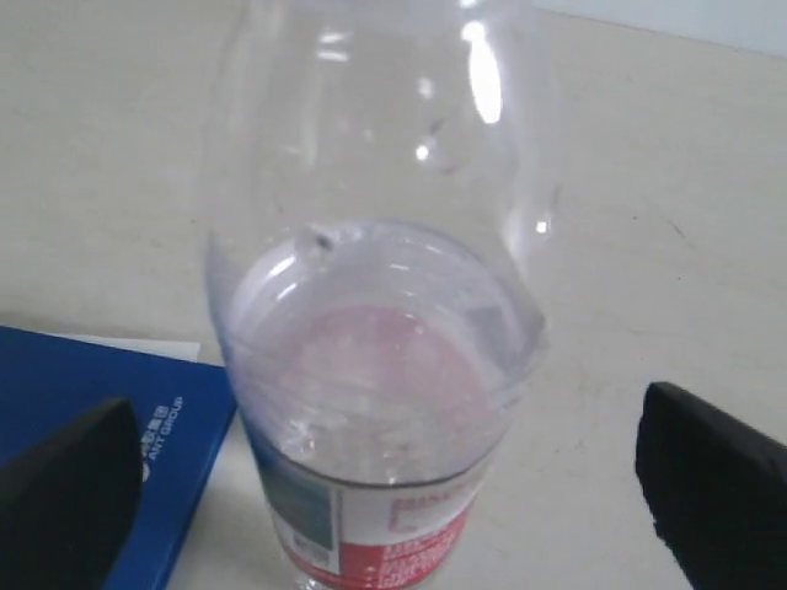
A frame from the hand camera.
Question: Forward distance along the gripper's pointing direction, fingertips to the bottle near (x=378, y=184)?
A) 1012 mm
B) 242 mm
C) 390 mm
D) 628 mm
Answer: B) 242 mm

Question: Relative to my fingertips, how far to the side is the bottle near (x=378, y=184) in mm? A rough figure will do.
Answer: 7 mm to the left

